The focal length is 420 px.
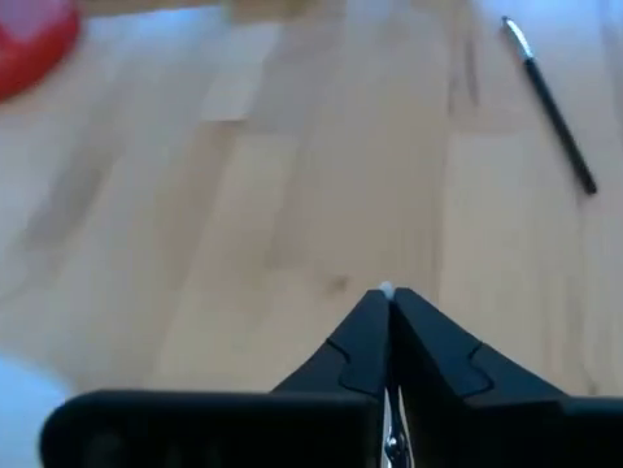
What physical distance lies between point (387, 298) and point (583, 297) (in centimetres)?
13.8

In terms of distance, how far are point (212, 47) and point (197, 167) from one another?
0.128 metres

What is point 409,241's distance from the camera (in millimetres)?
219

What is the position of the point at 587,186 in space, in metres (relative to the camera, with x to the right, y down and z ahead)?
(0.145, -0.025, 0.210)

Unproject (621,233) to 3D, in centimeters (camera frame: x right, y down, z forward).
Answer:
(15.2, 0.0, 19.5)

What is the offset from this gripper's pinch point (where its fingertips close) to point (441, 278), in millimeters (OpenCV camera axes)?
(47, 2, 96)

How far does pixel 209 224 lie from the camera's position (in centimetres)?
25.4

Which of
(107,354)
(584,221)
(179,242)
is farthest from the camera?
(179,242)

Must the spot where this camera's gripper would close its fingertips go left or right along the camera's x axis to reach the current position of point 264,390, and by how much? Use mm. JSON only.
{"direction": "left", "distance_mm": 39}

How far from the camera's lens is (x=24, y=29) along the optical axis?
387 millimetres

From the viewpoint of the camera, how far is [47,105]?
0.356 metres

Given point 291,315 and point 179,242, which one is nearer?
point 291,315

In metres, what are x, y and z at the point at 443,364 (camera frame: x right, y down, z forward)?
(0.021, 0.021, 0.065)

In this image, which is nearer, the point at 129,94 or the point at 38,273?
the point at 38,273

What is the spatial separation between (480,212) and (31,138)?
1.096 ft

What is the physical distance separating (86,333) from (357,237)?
0.512 feet

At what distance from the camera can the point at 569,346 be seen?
17.5 cm

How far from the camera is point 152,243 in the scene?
256mm

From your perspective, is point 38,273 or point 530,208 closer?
point 530,208

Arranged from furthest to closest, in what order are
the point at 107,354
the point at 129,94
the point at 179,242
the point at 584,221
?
the point at 129,94 > the point at 179,242 > the point at 107,354 > the point at 584,221

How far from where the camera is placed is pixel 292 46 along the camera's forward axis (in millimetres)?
328

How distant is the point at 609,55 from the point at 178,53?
1.041 ft

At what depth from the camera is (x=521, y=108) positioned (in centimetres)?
24.7

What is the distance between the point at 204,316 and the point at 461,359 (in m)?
0.177

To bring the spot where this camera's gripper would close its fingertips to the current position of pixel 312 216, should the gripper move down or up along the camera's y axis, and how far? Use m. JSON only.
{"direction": "up", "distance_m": 0.030}

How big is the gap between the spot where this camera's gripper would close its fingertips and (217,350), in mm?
128

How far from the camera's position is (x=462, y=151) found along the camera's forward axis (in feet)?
0.791
